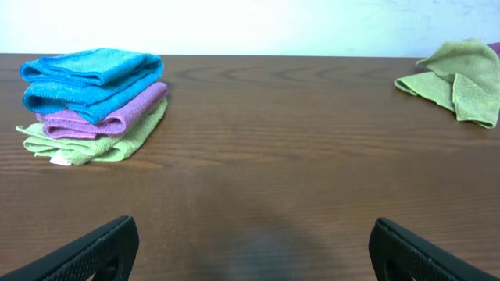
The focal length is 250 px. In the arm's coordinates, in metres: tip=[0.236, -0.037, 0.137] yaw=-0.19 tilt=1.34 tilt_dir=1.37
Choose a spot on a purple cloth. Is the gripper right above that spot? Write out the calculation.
Purple cloth: pixel (65, 125)
Spot straight below the gripper: below the image
Error right in the image ≈ -0.202 m
Error up in the image ≈ 0.174 m
Image right, in the arm's axes = (cos(yaw), sin(yaw)) = (cos(-0.19), sin(-0.19)) = (0.982, -0.189)
Image up, in the arm's axes = (-sin(yaw), cos(yaw)) = (0.189, 0.982)
Move = error right · image right + error up · image up = -0.202 · (0.982, -0.189) + 0.174 · (0.189, 0.982) = (-0.165, 0.209) m
Goal = tip + move = (0.236, -0.037) + (-0.165, 0.209) = (0.071, 0.172) m
Length of the move = √((-0.165)² + 0.209²) = 0.266 m
Lined up (within 0.02 m)? 0.266 ≥ 0.02, so no
